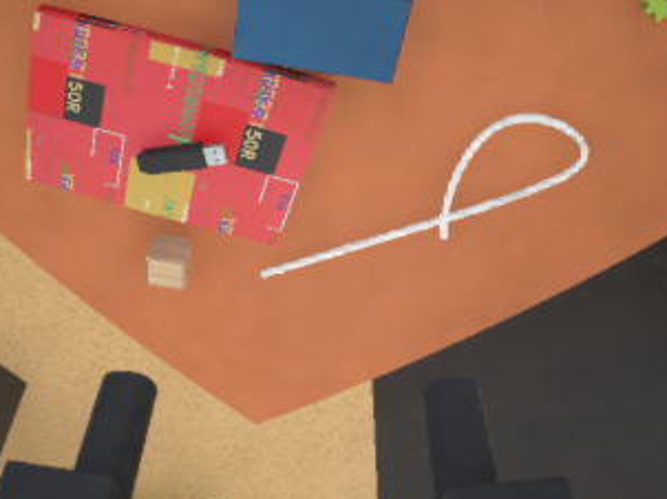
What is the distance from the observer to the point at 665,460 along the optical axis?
0.49 meters

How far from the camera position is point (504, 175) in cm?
35.4

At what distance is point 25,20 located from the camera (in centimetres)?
28.2

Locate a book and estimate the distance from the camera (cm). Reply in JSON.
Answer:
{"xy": [168, 100], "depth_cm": 30.8}

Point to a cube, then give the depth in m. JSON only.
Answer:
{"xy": [168, 261], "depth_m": 0.368}

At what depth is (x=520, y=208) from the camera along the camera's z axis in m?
0.37

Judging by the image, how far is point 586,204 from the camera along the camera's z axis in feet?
1.21

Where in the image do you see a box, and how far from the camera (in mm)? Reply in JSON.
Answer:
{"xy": [321, 14], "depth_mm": 235}

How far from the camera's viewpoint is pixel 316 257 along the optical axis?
393 millimetres

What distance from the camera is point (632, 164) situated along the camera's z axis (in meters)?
0.35

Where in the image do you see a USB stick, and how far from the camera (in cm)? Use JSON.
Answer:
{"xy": [182, 157], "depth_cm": 32.1}

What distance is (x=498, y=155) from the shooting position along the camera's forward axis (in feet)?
1.13
